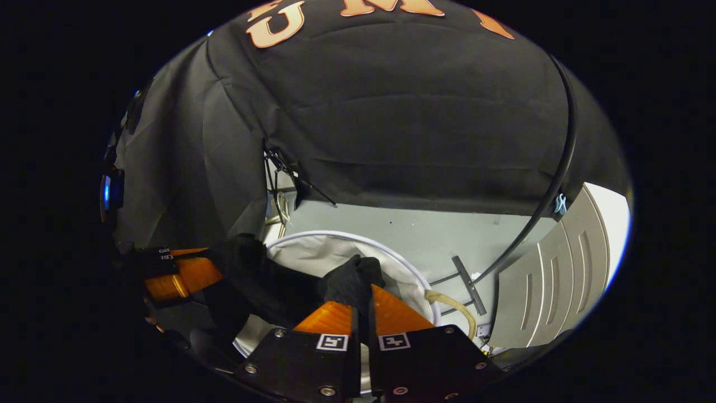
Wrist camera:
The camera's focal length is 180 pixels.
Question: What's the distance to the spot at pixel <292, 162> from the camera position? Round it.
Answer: About 85cm

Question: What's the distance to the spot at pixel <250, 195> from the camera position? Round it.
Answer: About 74cm

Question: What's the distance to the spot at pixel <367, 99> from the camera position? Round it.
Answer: About 54cm

